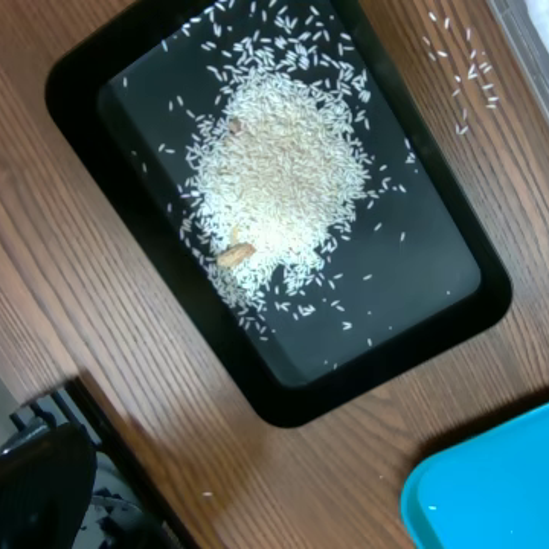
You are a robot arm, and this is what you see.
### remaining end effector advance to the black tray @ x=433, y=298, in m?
0.235 meters

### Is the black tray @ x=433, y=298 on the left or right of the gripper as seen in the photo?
right

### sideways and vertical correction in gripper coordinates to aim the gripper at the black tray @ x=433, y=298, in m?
right by 0.070 meters; down by 0.094 meters

